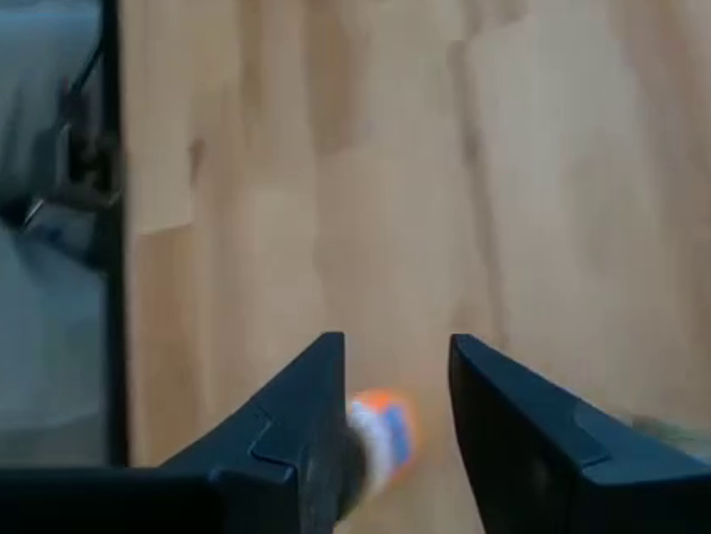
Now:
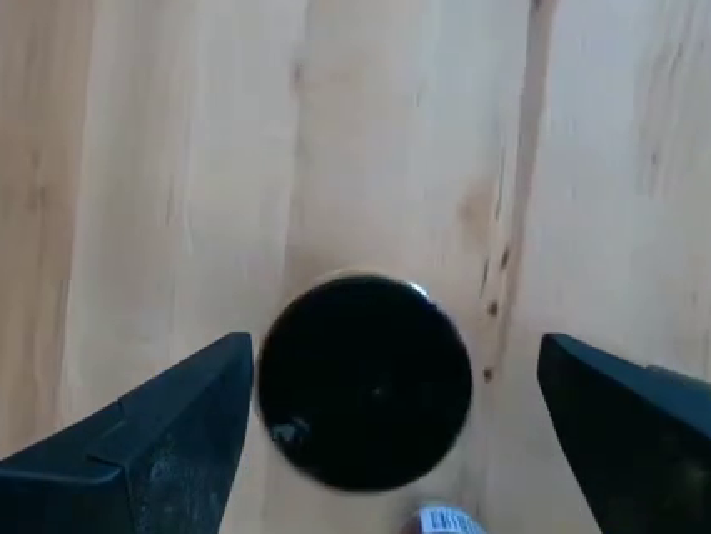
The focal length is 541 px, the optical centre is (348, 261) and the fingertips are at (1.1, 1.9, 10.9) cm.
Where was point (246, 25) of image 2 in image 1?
[279, 234]
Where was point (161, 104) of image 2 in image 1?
[239, 299]
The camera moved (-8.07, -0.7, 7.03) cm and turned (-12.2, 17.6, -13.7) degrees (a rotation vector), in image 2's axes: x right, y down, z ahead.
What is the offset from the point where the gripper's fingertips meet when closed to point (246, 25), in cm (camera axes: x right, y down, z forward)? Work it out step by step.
In image 1: (279, 234)
Lens distortion: small
With the camera's turn undone = (279, 234) rotated by (12.2, -17.6, 13.7) degrees = (117, 68)
Disparity in x = 117 - 246 = -129 px
Pixels from centre = 117 - 348 = -231 px
Depth = (focal length · move right - pixels from centre · move ahead) / disparity = (541 · (-8.07) - (-231) · 7.03) / (-129) = (-4365.87 - (-1623.93)) / (-129) = -2741.94 / (-129) = 21.3 cm
Right of the camera = (x - centre x) · depth / focal length = (246 - 348) · 21.3 / 541 = -4.0 cm
Down from the camera = (y - centre y) · depth / focal length = (25 - 261) · 21.3 / 541 = -9.3 cm
Offset = (right, down, depth) - fingertips = (-4.0, -9.3, 21.3) - (1.1, 1.9, 10.9) = (-5.1, -11.2, 10.4) cm
Between the fingers? no
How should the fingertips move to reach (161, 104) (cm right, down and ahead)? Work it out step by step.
In image 1: (239, 299)
Lens distortion: small
With the camera's turn undone = (239, 299) rotated by (12.2, -17.6, 13.7) degrees = (54, 128)
Disparity in x = 54 - 161 = -107 px
Pixels from centre = 54 - 348 = -294 px
Depth = (focal length · move right - pixels from centre · move ahead) / disparity = (541 · (-8.07) - (-294) · 7.03) / (-107) = (-4365.87 - (-2066.82)) / (-107) = -2299.05 / (-107) = 21.5 cm
Right of the camera = (x - centre x) · depth / focal length = (161 - 348) · 21.5 / 541 = -7.4 cm
Down from the camera = (y - centre y) · depth / focal length = (104 - 261) · 21.5 / 541 = -6.2 cm
Offset = (right, down, depth) - fingertips = (-7.4, -6.2, 21.5) - (1.1, 1.9, 10.9) = (-8.5, -8.1, 10.6) cm
Between the fingers? no
